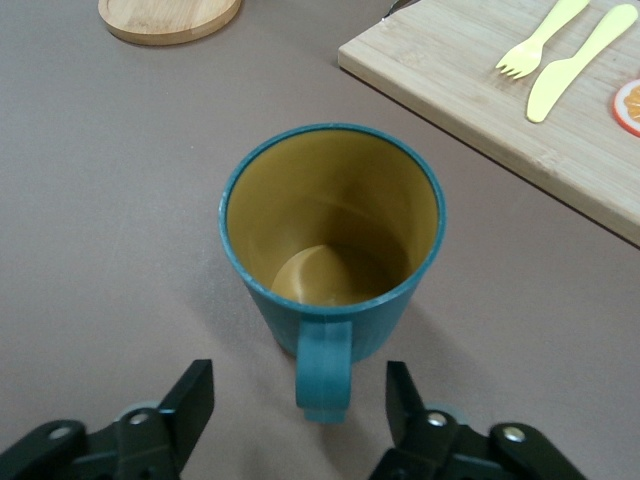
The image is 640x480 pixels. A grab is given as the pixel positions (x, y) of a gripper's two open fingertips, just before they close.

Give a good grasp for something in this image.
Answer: [[223, 256], [440, 266]]

